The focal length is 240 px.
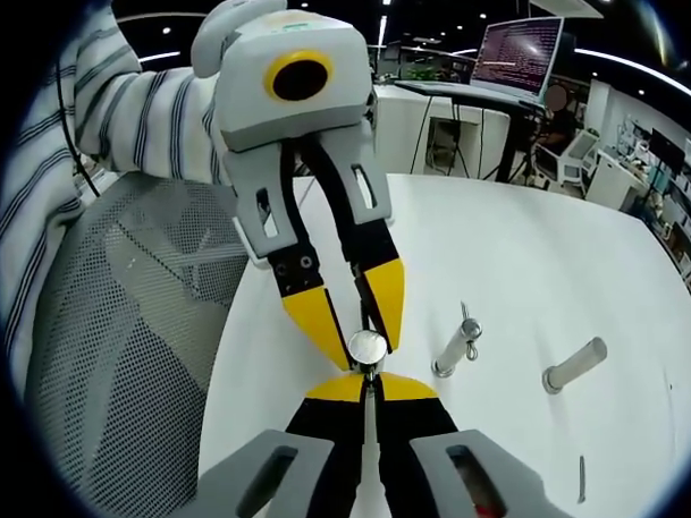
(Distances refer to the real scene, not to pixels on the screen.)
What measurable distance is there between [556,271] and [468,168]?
1842 millimetres

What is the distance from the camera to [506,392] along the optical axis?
0.136 meters

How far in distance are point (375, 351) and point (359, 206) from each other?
0.241ft

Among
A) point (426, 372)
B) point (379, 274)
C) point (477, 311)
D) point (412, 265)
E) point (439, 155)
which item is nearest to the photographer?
point (379, 274)

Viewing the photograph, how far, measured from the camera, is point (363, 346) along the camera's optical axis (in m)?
0.114

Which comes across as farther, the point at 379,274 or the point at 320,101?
the point at 379,274

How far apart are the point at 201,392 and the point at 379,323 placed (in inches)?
9.79

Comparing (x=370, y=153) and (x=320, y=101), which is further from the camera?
(x=370, y=153)

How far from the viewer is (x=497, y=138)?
139.8 centimetres

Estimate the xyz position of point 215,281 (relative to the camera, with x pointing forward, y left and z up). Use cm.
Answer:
(26.8, 16.3, -2.7)

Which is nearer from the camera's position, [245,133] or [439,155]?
[245,133]

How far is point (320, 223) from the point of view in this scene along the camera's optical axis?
0.303 metres

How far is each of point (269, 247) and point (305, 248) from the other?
18 millimetres

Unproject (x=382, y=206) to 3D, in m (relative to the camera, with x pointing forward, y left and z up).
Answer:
(0.122, -0.019, 0.027)

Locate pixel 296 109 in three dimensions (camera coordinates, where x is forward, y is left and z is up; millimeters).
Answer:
(91, 23, 67)

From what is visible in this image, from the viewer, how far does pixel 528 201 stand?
34.2 cm

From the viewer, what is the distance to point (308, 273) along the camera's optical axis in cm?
11.0

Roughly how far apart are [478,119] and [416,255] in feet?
5.731

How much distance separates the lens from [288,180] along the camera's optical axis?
0.124m

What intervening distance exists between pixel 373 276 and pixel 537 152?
2134 millimetres

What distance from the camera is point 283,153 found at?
119mm

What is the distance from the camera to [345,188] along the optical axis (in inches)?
4.74

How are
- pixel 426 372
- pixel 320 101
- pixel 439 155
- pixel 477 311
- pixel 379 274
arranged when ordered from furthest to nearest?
pixel 439 155 → pixel 477 311 → pixel 426 372 → pixel 379 274 → pixel 320 101
